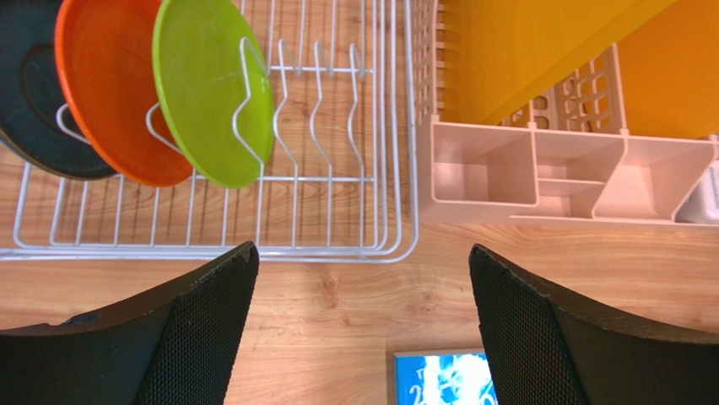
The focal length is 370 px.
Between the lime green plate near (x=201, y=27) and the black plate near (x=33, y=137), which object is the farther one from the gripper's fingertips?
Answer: the black plate
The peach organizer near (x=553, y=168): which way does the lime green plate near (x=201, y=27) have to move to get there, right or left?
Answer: right
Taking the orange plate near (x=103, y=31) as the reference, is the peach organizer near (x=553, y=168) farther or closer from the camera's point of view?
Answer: farther
